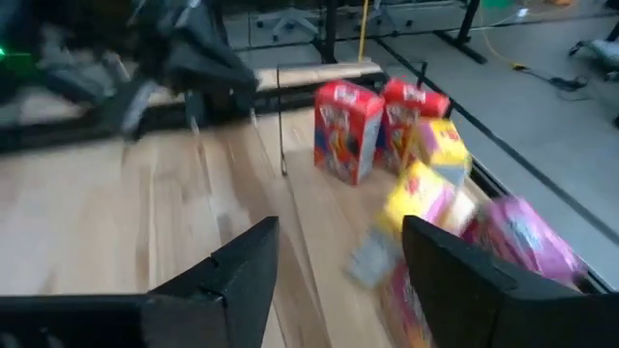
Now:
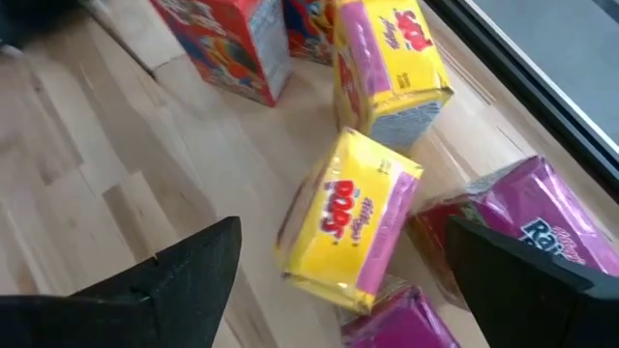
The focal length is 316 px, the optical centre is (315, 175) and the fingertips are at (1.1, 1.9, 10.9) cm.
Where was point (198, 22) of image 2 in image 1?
[336, 123]
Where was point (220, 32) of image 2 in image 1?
[346, 129]
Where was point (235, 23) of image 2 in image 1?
[359, 124]
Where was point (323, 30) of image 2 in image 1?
[397, 148]
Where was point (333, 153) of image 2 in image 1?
[411, 169]
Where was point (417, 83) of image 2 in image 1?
[455, 156]
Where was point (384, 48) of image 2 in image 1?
[439, 139]
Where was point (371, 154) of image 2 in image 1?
[432, 174]
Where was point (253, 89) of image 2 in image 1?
[348, 171]
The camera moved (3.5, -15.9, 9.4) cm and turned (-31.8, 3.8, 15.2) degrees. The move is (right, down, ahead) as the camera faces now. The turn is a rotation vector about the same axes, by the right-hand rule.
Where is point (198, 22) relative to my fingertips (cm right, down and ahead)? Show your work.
Same point in image 1: (336, 123)
Lens distortion: small
Corrected for the turn = (336, 123) rotated by (31.8, -3.8, -15.2) degrees = (270, -101)
Parallax in y = -101 - 22 = -123 px
Pixels from centre = -101 - 175 = -276 px
Depth = (focal length * move down - pixels from centre * move ahead) / parallax = (316 * (-15.9) - (-276) * 9.4) / (-123) = (-5024.4 - (-2594.4)) / (-123) = -2430 / (-123) = 19.8 cm
Right of the camera = (x - centre x) * depth / focal length = (198 - 315) * 19.8 / 316 = -7.3 cm
Down from the camera = (y - centre y) * depth / focal length = (22 - 175) * 19.8 / 316 = -9.6 cm
From the fingertips = (right, down, depth) - fingertips = (-7.3, -9.6, 19.8) - (1.1, 1.9, 10.9) = (-8.4, -11.5, 8.9) cm
If I closed now, would that point be between the fingertips? no
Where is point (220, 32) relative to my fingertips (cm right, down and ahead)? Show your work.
Same point in image 1: (346, 129)
Lens distortion: small
Corrected for the turn = (346, 129) rotated by (31.8, -3.8, -15.2) degrees = (285, -94)
Parallax in y = -94 - 32 = -126 px
Pixels from centre = -94 - 175 = -269 px
Depth = (focal length * move down - pixels from centre * move ahead) / parallax = (316 * (-15.9) - (-269) * 9.4) / (-126) = (-5024.4 - (-2528.6)) / (-126) = -2495.8 / (-126) = 19.8 cm
Right of the camera: about -6.1 cm
Down from the camera: about -9.0 cm
From the fingertips = (right, down, depth) - fingertips = (-6.1, -9.0, 19.8) - (1.1, 1.9, 10.9) = (-7.2, -10.9, 8.9) cm
If I closed now, would that point be between the fingertips? no
